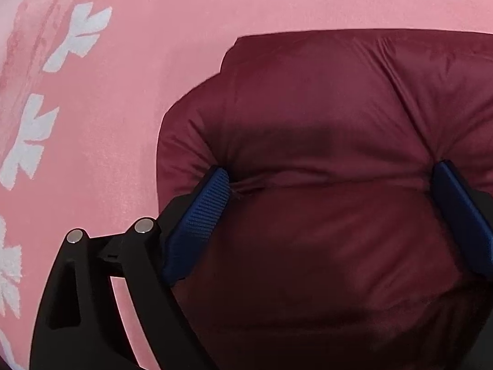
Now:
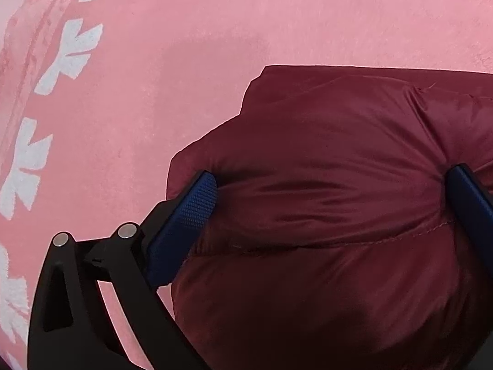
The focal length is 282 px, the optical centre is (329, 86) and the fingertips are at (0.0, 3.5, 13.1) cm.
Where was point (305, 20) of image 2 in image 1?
[307, 2]
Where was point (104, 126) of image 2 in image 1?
[110, 98]
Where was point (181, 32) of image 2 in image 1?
[188, 12]
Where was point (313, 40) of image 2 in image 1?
[314, 18]
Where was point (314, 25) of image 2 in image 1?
[314, 5]
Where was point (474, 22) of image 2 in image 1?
[469, 6]
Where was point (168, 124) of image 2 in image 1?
[170, 92]
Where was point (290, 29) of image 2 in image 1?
[292, 9]
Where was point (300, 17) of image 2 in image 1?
out of view
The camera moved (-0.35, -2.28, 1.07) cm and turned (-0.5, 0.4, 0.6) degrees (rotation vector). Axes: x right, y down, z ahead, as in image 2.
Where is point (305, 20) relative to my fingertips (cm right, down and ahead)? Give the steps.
In image 1: (307, 2)
Lens distortion: too large to triangulate
Estimated depth ≈ 23.3 cm
Right of the camera = (x − centre x) × depth ÷ focal length = (305 − 329) × 23.3 ÷ 282 = -2.0 cm
Down from the camera = (y − centre y) × depth ÷ focal length = (20 − 86) × 23.3 ÷ 282 = -5.5 cm
Offset = (right, down, depth) − fingertips = (-2.0, -5.5, 23.3) − (0.0, 3.5, 13.1) = (-2.0, -9.0, 10.2) cm
Between the fingers? no
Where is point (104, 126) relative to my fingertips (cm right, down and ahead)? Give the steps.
In image 1: (110, 98)
Lens distortion: too large to triangulate
Estimated depth ≈ 17.7 cm
Right of the camera ≈ -18.7 cm
Down from the camera ≈ 3.3 cm
Offset = (right, down, depth) − fingertips = (-18.7, 3.3, 17.7) − (0.0, 3.5, 13.1) = (-18.7, -0.2, 4.6) cm
Between the fingers? no
